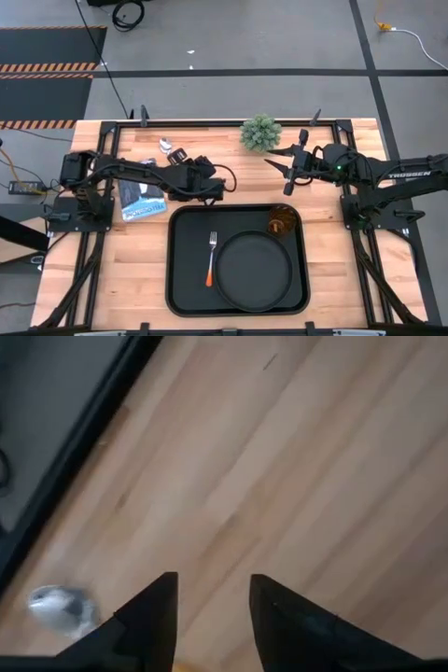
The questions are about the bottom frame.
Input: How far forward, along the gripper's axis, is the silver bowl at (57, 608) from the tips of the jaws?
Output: 15.4 cm along the approach axis.
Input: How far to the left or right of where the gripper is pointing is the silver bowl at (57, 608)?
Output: Looks like 11.9 cm left.
